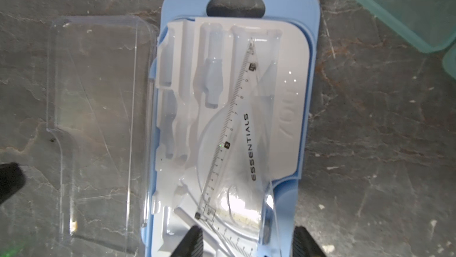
- In the direction the gripper is pointing, how far off is the ruler? (in cm)
= 1.9
- Along the tool's up/down axis, how far is the ruler from the gripper's pointing line? (in cm)
= 3.5 down
